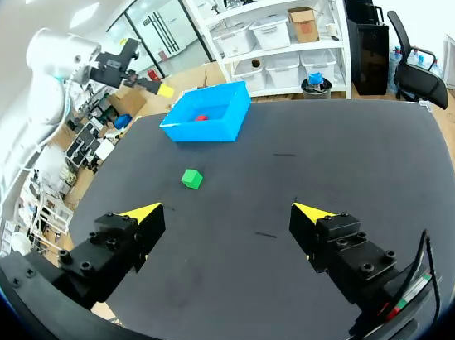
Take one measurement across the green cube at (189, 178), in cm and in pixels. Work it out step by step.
Real span ≈ 4.3 cm
Edges: (182, 176), (201, 182)
Span in the image = sqrt((201 - 182)^2 + (182 - 176)^2) = 20 px
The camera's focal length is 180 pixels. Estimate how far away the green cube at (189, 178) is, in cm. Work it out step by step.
Distance from the camera = focal length * real span / span in the image = 180 * 4.3 / 20 = 38.7 cm
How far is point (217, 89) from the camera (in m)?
0.507
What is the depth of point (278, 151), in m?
0.350
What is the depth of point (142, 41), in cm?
330.2
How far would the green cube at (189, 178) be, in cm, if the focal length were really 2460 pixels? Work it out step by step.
Distance from the camera = focal length * real span / span in the image = 2460 * 4.3 / 20 = 528.9 cm
